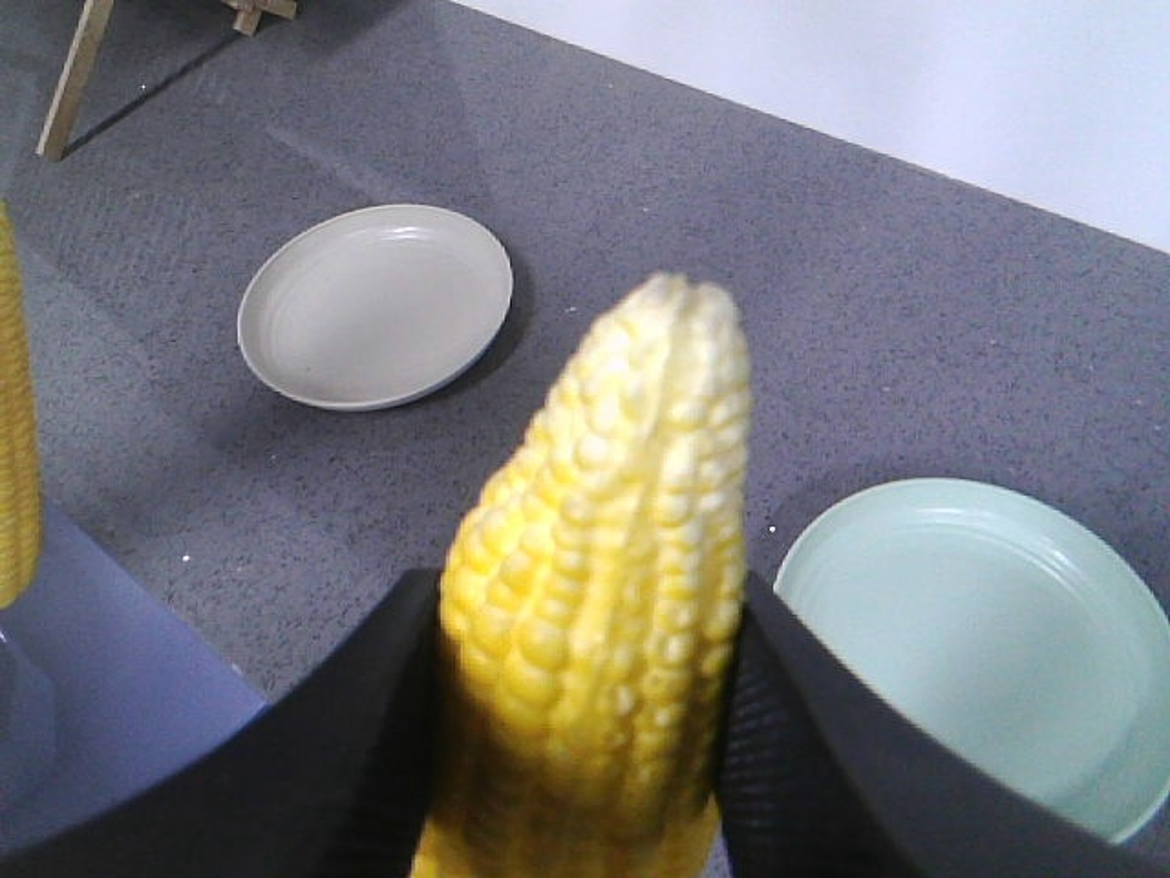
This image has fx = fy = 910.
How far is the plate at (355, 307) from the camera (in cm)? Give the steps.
True size ≈ 20.8 cm
Edges: (240, 307), (507, 307)
Size in the image = 507 − 240 = 267 px
Depth = focal length × true size ÷ size in the image = 910 × 20.8 ÷ 267 = 70.9 cm
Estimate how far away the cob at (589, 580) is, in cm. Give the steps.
True size ≈ 3.5 cm
Edges: (446, 566), (741, 596)
Size in the image = √((741 − 446)² + (596 − 566)²) = 297 px
Depth = focal length × true size ÷ size in the image = 910 × 3.5 ÷ 297 = 10.7 cm
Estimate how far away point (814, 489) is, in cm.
54.9
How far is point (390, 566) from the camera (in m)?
0.561
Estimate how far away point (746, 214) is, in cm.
70.4
